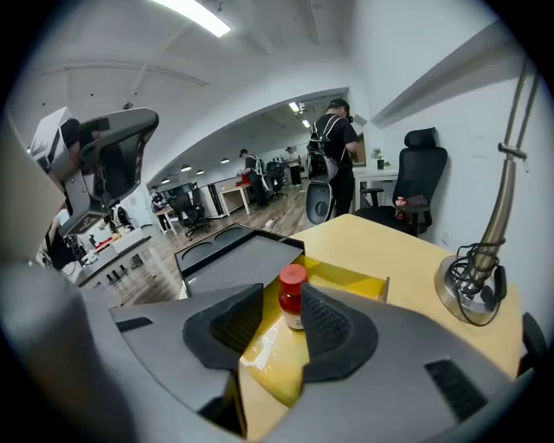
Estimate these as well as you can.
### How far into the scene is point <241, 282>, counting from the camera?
It's 198 mm away.

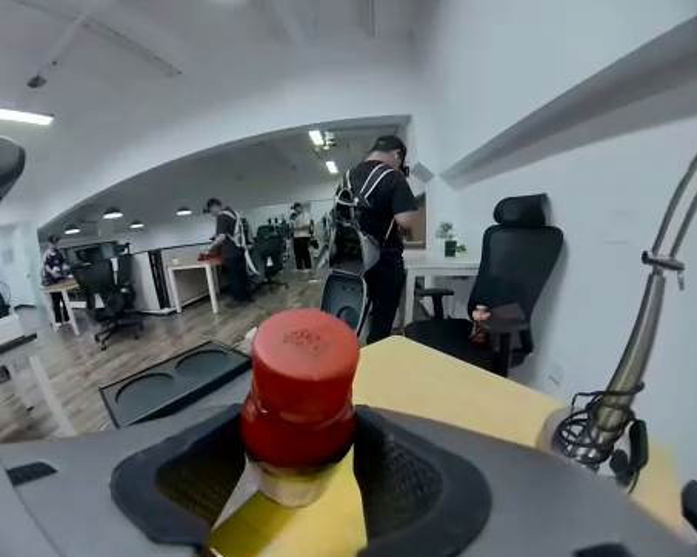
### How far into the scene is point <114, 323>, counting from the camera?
It's 1923 mm away.

